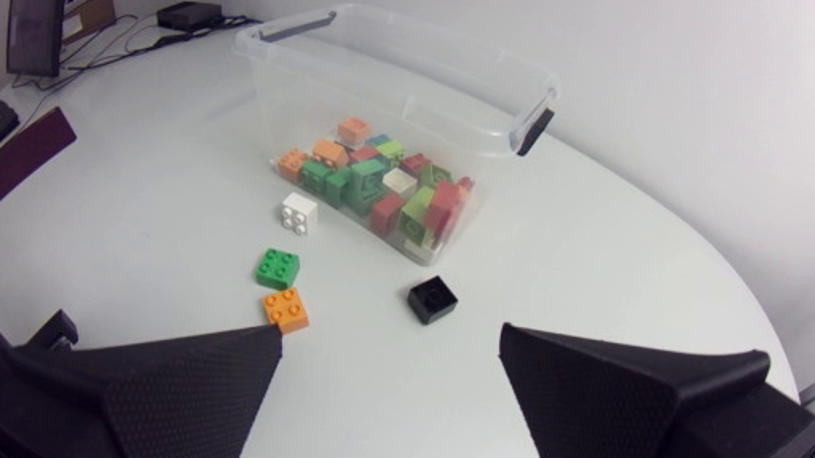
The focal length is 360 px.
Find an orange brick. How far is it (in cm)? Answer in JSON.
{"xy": [284, 307], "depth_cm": 29.1}
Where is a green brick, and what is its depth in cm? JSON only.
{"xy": [276, 272], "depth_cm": 30.9}
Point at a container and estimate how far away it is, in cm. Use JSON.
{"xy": [401, 104], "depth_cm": 22.8}
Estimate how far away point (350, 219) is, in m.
0.389
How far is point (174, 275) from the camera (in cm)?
31.2
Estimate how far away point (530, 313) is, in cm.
34.1
